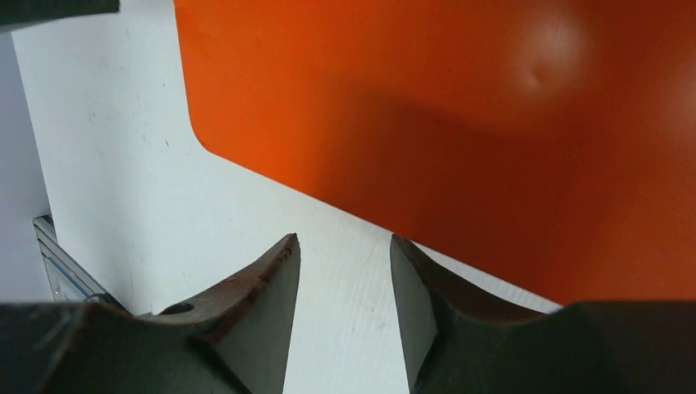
* **additional distance the surface at (146, 303) beyond the surface at (134, 89) (centimetres):** 12.1
* **additional distance the surface at (69, 47) beyond the surface at (492, 346) (centimetres):** 29.4
* **additional distance the surface at (1, 223) beyond the surface at (185, 244) (centimetres):** 22.2
* **the surface at (134, 258) camera depth (centimetres):** 40.2
